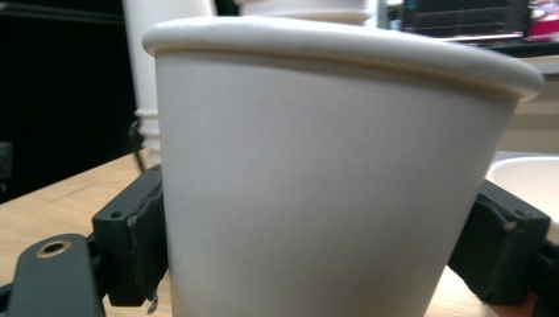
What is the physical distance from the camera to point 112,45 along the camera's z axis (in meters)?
1.21

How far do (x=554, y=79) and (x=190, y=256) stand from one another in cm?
168.4

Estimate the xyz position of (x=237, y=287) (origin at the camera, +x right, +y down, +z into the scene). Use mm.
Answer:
(-8, 26, 58)

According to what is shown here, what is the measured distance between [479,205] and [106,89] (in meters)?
1.42

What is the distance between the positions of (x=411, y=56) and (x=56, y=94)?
1334mm

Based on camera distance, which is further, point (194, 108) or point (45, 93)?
point (45, 93)

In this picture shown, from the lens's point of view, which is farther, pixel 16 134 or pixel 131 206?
pixel 16 134

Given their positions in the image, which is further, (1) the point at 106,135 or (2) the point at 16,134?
(1) the point at 106,135

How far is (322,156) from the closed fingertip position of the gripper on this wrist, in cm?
6.7

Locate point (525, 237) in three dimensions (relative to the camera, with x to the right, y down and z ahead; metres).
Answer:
(0.053, 0.017, 0.061)

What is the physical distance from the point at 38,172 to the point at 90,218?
914mm

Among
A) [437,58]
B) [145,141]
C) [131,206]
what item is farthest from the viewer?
[145,141]

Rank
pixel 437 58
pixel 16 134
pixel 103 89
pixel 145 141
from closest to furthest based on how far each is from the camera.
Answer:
1. pixel 437 58
2. pixel 145 141
3. pixel 16 134
4. pixel 103 89

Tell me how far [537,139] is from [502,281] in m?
1.66

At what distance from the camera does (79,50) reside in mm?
1102

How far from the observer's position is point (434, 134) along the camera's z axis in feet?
0.15

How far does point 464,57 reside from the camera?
40mm

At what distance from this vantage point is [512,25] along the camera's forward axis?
1501 millimetres

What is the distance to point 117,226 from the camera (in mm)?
61

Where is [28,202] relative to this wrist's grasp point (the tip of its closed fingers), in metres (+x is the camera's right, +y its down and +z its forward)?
(-0.382, 0.060, 0.312)

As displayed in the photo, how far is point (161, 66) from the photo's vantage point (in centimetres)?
5.6

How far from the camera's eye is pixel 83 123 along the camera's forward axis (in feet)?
3.78

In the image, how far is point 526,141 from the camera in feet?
4.29

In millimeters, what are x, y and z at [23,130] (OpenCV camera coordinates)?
(-875, -96, 974)

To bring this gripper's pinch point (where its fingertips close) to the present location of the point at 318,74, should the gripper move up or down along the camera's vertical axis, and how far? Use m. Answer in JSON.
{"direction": "up", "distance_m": 0.019}

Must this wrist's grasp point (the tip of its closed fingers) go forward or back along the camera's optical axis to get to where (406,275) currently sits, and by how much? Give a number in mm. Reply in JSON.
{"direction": "back", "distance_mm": 55}

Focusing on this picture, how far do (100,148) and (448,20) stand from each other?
1.86m
